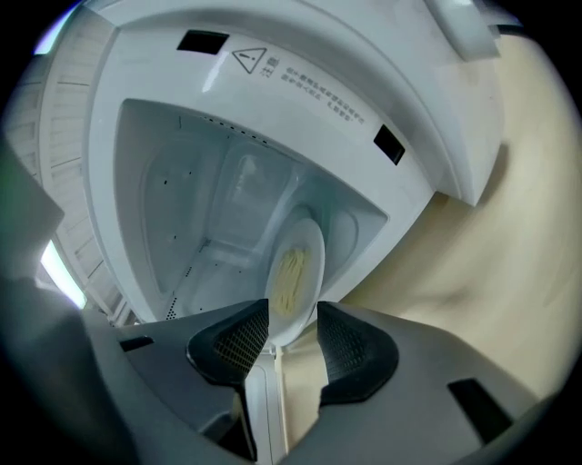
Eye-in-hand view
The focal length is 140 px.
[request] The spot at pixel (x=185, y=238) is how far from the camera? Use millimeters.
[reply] 239 mm
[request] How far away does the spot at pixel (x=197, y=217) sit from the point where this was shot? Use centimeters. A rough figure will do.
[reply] 27 cm
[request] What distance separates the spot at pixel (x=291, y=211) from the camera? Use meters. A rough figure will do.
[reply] 0.29 m
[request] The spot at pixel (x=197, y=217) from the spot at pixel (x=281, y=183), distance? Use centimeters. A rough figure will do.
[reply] 21 cm
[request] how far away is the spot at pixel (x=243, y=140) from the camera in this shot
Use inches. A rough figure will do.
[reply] 10 in
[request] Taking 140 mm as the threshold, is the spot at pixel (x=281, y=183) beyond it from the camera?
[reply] yes
